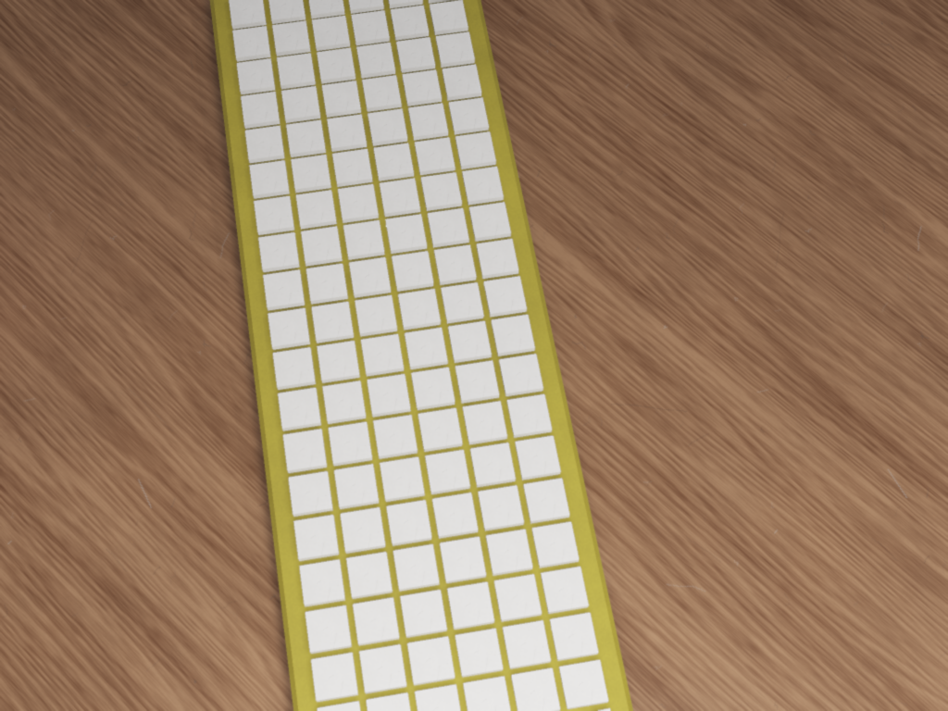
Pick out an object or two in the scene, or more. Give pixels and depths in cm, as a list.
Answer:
- keyboard (406, 368): 60.4 cm

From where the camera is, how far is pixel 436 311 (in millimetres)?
612

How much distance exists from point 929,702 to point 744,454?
124 millimetres

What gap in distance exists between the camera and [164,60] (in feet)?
2.248

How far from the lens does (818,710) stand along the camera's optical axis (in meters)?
0.561

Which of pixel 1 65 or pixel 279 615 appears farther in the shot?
pixel 1 65

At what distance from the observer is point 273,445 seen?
1.934ft

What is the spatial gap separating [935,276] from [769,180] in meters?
0.087

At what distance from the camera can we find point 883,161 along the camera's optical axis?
666 mm

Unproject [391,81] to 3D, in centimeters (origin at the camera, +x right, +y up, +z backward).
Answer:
(-3.9, 12.8, -66.1)

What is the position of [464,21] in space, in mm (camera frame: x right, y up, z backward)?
(-5, 160, -676)

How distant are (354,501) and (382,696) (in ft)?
0.261

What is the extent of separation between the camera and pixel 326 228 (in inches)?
24.75

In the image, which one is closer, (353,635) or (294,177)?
(353,635)

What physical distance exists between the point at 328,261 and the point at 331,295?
0.018m

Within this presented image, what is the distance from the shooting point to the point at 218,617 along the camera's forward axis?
22.59 inches

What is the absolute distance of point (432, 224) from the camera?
2.067ft

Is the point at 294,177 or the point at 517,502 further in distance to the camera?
the point at 294,177
